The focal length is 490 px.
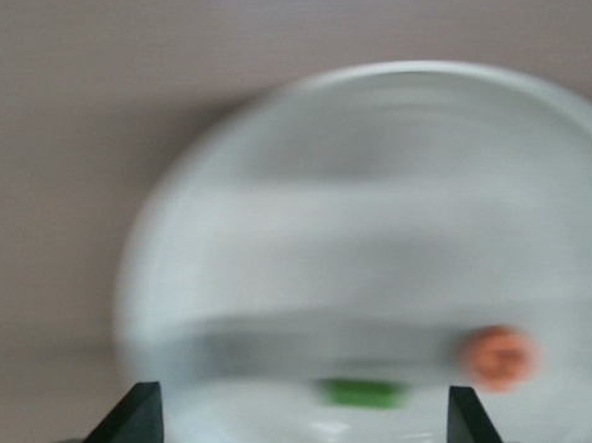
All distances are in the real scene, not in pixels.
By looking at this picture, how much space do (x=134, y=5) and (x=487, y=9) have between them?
4.72 inches

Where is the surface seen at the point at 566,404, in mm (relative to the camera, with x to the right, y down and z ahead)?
(109, 74, 187)

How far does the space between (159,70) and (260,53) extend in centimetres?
3.6

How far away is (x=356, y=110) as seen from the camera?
0.163 meters

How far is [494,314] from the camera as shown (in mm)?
185

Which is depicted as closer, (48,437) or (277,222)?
(277,222)

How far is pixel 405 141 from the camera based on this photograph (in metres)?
0.169

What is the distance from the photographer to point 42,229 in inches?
7.79

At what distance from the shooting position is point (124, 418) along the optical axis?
5.15 inches

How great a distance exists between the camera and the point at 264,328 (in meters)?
0.196

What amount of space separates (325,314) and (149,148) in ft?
0.300

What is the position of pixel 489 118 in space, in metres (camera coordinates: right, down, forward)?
(0.065, -0.035, 0.159)

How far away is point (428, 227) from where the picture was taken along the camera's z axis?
179 mm

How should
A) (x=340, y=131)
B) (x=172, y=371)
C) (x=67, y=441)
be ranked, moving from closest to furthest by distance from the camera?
(x=340, y=131) → (x=172, y=371) → (x=67, y=441)

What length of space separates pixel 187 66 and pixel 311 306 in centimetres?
9.9

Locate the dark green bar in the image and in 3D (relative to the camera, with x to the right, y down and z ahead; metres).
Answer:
(360, 391), at (0.026, 0.068, 0.195)

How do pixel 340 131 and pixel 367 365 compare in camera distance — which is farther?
pixel 367 365

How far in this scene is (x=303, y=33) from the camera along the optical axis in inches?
6.58
